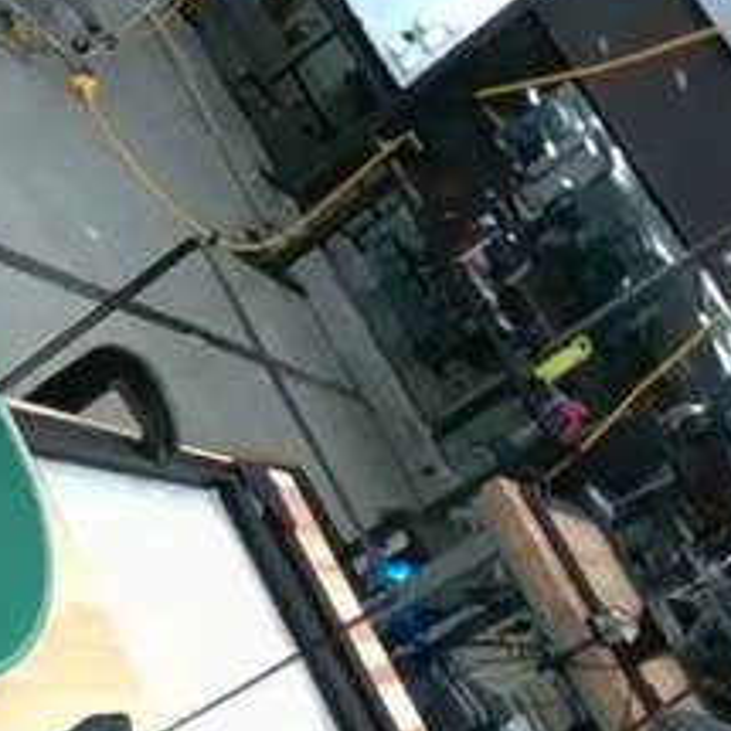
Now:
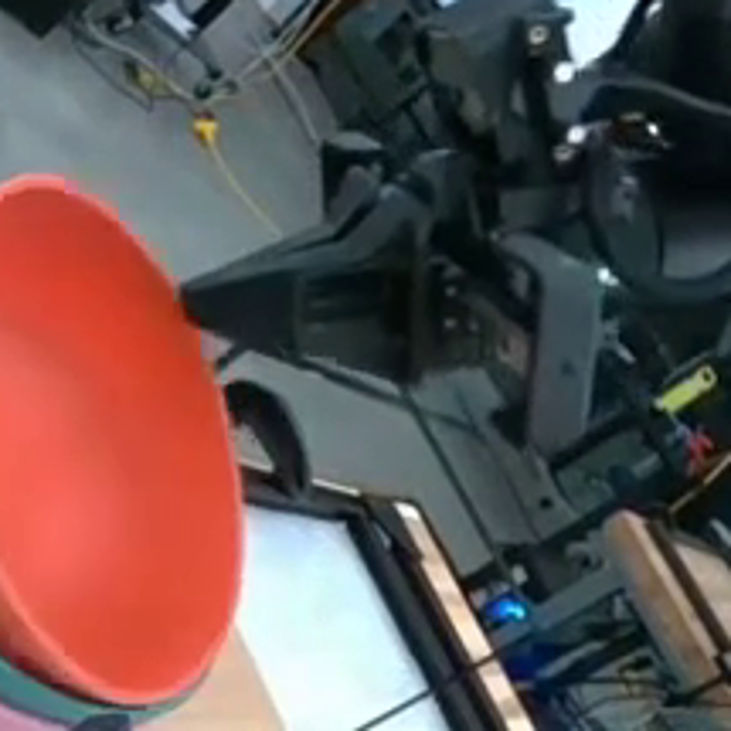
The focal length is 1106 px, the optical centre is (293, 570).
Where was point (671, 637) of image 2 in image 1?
[545, 601]
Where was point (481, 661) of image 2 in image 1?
[351, 625]
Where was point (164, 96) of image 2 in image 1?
[41, 49]
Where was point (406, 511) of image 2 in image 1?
[281, 479]
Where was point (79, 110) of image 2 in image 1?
out of view
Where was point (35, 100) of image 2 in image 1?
out of view
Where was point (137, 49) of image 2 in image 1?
out of view
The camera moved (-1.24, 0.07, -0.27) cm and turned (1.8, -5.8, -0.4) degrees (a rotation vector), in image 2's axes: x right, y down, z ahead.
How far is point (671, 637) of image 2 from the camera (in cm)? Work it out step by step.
Same point in image 1: (545, 601)
Lens distortion: small
Corrected for the turn = (545, 601) rotated by (-1.8, 5.8, 0.4) degrees = (666, 639)
Disparity in x = 666 − 671 = -5 px, too small to triangulate
Depth ≈ 191.7 cm
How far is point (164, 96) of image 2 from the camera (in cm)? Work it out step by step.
Same point in image 1: (41, 49)
Lens distortion: small
Corrected for the turn = (41, 49) rotated by (-1.8, 5.8, 0.4) degrees = (163, 98)
Disparity in y = 98 − 96 = 2 px, too small to triangulate
Depth ≈ 353.7 cm
